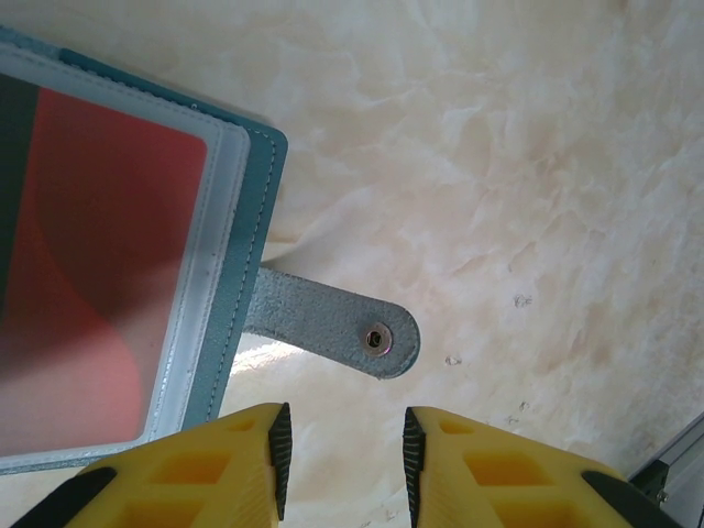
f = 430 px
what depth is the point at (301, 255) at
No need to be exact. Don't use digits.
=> six inches
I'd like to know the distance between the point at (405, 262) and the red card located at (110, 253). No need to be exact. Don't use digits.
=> four inches
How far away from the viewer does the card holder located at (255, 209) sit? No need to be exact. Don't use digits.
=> five inches
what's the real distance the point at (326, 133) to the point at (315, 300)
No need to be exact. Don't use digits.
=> two inches
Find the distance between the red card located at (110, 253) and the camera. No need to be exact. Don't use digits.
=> four inches
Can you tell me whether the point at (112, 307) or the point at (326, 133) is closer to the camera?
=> the point at (112, 307)
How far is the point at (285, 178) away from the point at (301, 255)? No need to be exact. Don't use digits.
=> one inch
